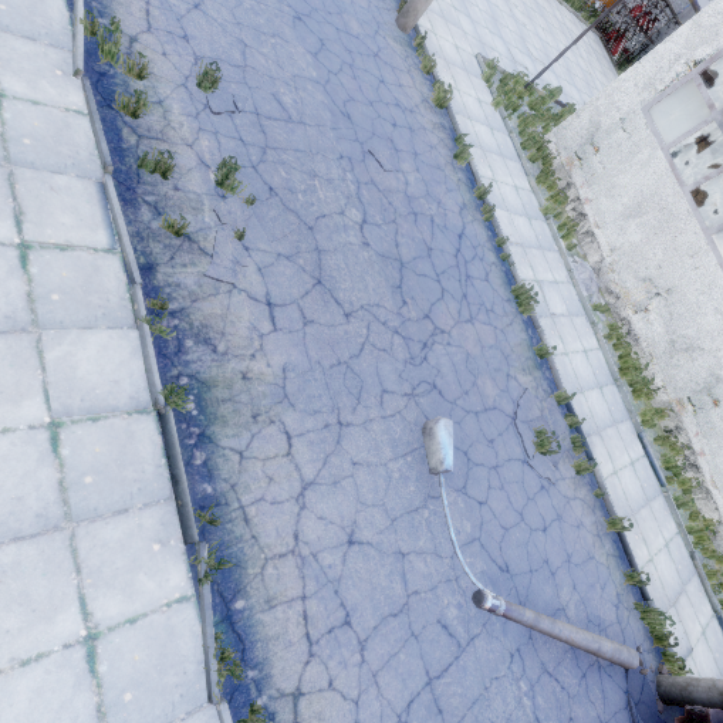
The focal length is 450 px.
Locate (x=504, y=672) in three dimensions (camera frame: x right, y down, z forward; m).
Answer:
(2.10, 4.61, 6.66)

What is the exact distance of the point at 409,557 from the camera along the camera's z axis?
20.8 feet

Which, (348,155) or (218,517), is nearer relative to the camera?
(218,517)

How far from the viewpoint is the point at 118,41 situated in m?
6.18

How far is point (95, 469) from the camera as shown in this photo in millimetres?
4318

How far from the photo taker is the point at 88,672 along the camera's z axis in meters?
3.69

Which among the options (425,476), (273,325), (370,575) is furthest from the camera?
(425,476)

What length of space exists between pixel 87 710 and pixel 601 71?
32.9 meters

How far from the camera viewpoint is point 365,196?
8859 millimetres

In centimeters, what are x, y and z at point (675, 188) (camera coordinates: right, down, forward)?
(838, -461, 1319)

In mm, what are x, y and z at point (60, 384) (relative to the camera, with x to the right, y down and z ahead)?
(-3063, 237, 4385)

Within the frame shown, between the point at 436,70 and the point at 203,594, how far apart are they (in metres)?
13.5

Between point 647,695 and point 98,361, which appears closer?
point 98,361

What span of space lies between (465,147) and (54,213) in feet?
30.9

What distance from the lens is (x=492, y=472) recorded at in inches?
322

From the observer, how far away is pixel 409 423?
289 inches

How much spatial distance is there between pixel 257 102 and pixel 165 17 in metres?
1.79

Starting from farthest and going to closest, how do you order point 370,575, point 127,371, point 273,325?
point 273,325, point 370,575, point 127,371

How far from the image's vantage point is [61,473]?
13.5ft

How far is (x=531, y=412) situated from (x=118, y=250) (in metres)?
8.14

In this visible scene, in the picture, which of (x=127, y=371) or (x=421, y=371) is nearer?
(x=127, y=371)

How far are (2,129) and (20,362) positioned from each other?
283cm

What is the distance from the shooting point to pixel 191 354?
5.43 meters
